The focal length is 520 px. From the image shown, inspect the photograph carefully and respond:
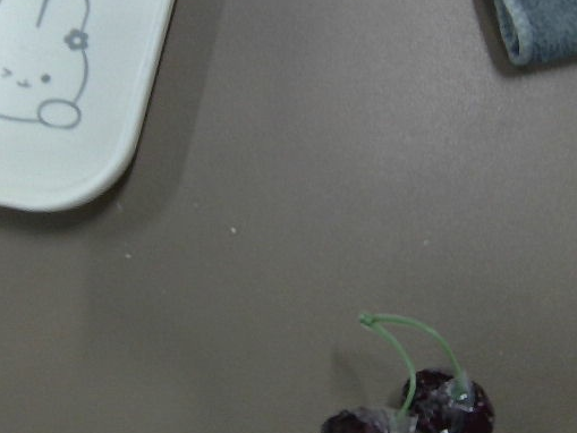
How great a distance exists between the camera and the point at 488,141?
0.21m

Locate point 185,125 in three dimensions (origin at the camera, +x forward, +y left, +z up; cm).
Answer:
(21.6, 4.2, 3.8)

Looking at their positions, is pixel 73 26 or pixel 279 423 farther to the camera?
pixel 73 26

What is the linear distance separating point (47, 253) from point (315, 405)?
11.9 centimetres

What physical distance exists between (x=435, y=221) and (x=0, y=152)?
178 millimetres

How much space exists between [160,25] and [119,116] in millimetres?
42

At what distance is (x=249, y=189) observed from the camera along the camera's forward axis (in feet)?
0.69

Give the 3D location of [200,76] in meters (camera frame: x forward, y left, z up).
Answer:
(0.219, 0.037, 0.059)

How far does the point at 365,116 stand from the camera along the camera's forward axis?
8.31 inches

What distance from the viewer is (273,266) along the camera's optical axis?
20.3 centimetres

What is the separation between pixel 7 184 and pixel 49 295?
0.05 metres

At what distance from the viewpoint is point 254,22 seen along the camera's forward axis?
22.2 cm

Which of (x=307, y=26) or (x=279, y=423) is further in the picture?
(x=307, y=26)

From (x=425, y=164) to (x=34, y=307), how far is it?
0.531 feet

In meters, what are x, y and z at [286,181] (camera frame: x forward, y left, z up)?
(0.209, 0.001, 0.014)

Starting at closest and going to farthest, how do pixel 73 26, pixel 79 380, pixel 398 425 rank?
pixel 398 425
pixel 79 380
pixel 73 26

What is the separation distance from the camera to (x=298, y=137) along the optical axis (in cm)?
21.1

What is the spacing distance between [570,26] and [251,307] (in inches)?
6.48

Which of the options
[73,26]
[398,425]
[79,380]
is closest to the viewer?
[398,425]

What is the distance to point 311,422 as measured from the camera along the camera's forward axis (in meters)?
0.19

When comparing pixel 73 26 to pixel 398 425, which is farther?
pixel 73 26

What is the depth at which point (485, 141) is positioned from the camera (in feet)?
0.68

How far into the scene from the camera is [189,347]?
200 millimetres
